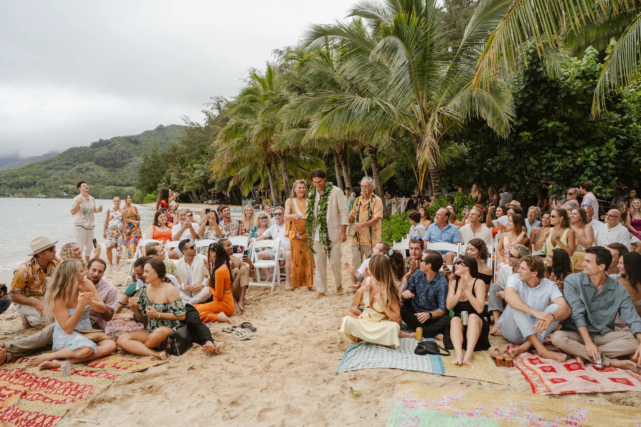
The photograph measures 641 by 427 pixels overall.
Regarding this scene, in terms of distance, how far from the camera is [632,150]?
9.66m

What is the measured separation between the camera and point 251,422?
10.2 feet

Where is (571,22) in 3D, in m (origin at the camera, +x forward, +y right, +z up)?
(4.55, 2.85, 2.17)

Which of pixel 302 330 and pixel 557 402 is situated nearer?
pixel 557 402

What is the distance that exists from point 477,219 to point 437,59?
5189mm

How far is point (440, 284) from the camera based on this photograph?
15.1 feet

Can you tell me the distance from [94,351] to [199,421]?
175 cm

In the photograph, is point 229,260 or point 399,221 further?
point 399,221

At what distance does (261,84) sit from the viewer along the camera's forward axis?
20688mm

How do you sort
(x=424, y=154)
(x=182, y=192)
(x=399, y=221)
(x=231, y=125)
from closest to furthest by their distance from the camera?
(x=424, y=154) < (x=399, y=221) < (x=231, y=125) < (x=182, y=192)

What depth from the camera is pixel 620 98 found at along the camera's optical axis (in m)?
9.95

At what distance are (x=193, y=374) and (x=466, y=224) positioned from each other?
4.97 meters

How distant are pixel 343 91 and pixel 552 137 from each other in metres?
6.88

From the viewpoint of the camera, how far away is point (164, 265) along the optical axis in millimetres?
4457

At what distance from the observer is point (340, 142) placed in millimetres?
16938

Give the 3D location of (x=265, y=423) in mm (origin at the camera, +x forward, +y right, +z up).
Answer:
(3102, -424, -1623)

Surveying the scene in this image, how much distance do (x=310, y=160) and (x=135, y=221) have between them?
54.2 ft

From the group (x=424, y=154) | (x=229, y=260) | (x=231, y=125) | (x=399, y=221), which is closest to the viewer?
(x=229, y=260)

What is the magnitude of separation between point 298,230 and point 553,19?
4.60m

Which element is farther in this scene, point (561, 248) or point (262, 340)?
point (561, 248)

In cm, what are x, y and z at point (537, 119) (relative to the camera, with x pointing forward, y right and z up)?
(1049, 566, 246)

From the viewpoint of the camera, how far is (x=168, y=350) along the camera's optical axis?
444 cm

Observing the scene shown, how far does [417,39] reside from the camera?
9.69 meters
